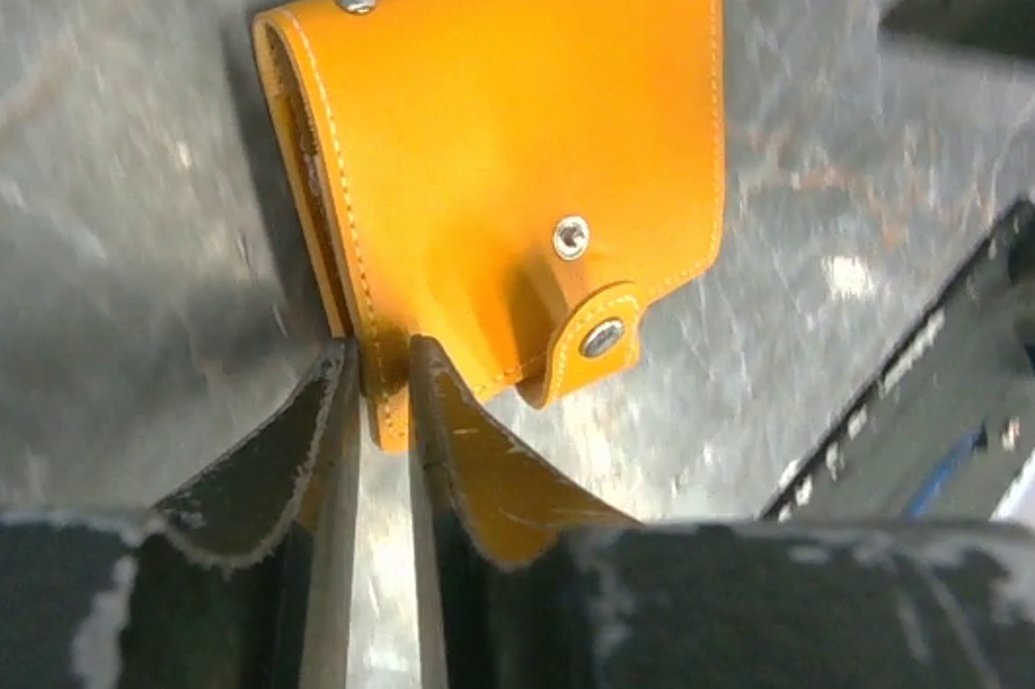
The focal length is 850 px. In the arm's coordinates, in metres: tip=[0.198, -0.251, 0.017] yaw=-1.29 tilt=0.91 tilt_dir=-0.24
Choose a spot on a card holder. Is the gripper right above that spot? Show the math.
Card holder: at (508, 151)
Spot straight below the gripper: (345, 342)
Gap right in the image: about 0.024 m
Gap up in the image: about 0.036 m
Image right, in the arm's axes = (cos(yaw), sin(yaw)) = (cos(-1.29), sin(-1.29)) = (0.277, -0.961)
Image up, in the arm's axes = (-sin(yaw), cos(yaw)) = (0.961, 0.277)
Move = gap right * image right + gap up * image up = 0.024 * (0.277, -0.961) + 0.036 * (0.961, 0.277) = (0.041, -0.013) m
Target = tip + move = (0.198, -0.251) + (0.041, -0.013) = (0.239, -0.264) m
Distance to move = sqrt(0.041^2 + (-0.013)^2) = 0.043 m
Lined up (within 0.02 m)? 0.043 >= 0.02, so no
